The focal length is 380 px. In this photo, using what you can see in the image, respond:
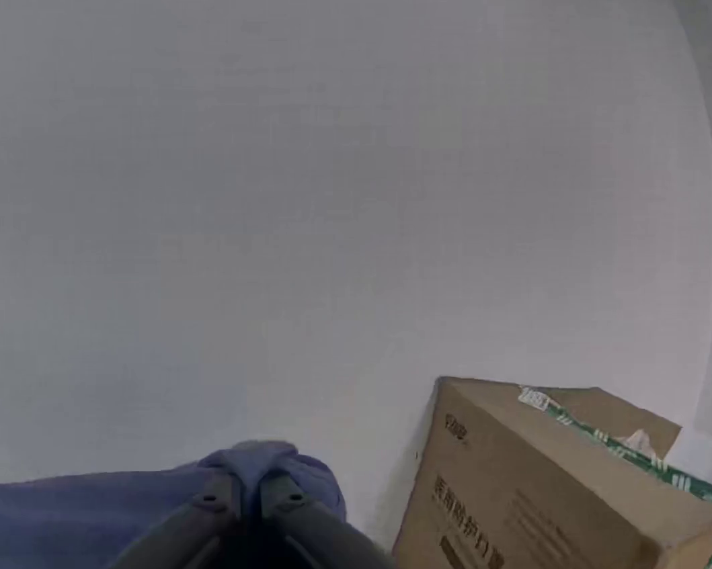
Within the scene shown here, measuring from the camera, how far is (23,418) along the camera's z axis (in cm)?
58.6

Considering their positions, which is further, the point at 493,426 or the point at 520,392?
the point at 520,392

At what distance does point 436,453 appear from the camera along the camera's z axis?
2.582ft

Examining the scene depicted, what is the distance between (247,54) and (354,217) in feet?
1.347

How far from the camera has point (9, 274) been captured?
0.571 m

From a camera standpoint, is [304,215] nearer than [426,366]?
Yes

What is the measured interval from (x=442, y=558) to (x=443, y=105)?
0.935 metres

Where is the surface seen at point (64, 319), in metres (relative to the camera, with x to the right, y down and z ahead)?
(-0.583, 0.062, 0.613)

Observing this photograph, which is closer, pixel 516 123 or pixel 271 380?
pixel 271 380

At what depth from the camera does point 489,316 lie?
854mm

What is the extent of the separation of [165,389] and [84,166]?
0.499m

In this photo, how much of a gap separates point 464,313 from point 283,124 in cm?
54.4

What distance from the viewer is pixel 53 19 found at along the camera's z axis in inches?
22.00

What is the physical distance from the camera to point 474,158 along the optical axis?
2.704ft

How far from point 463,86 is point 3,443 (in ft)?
4.527

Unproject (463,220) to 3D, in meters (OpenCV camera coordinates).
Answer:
(0.238, -0.138, 0.823)

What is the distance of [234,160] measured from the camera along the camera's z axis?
69.3 centimetres

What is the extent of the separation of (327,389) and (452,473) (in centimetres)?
31.3

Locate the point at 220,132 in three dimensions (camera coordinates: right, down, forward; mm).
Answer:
(-250, -307, 682)

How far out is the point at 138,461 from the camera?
2.180ft

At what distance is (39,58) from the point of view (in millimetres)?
559
